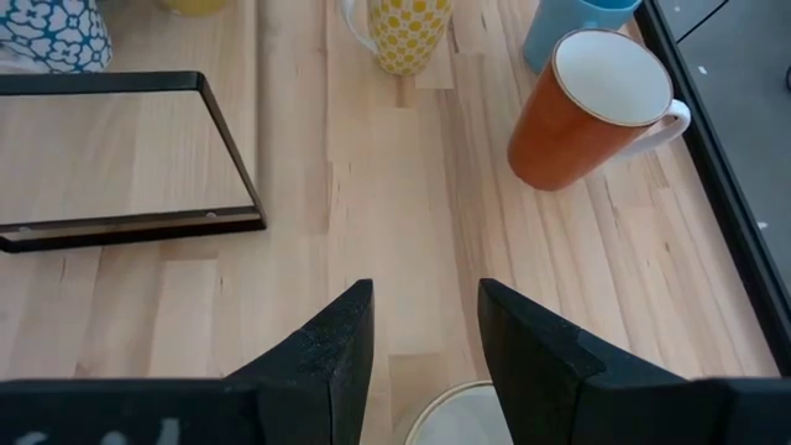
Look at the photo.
Input: What horizontal-and-vertical displacement aligns the gripper with the yellow-patterned mug near 408,31? (in m) No need to be exact.
Output: 0.00 to the left, 0.09 up
Input: How far should the end effector advance along its axis to be level with the yellow-patterned mug near 408,31? (in m) No need to be exact.
Output: 0.30
